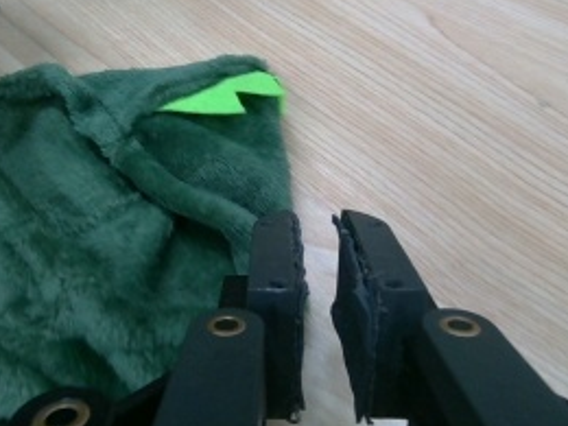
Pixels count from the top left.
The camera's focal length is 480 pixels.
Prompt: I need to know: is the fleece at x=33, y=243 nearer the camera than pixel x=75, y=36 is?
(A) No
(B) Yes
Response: B

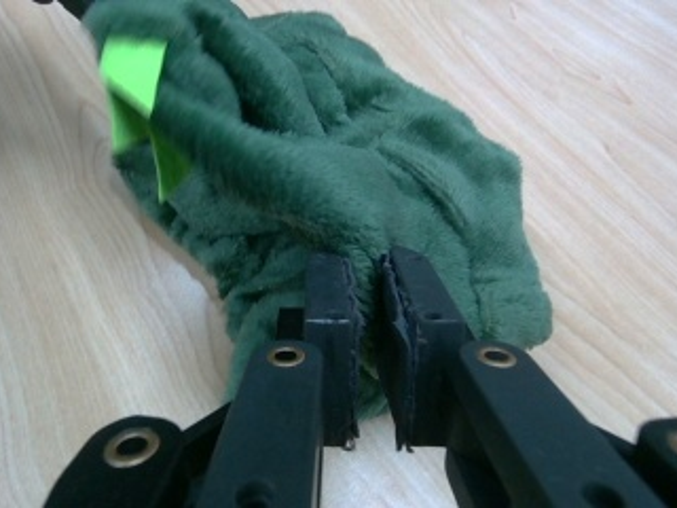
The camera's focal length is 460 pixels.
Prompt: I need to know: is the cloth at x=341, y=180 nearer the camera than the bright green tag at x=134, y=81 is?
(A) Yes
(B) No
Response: A

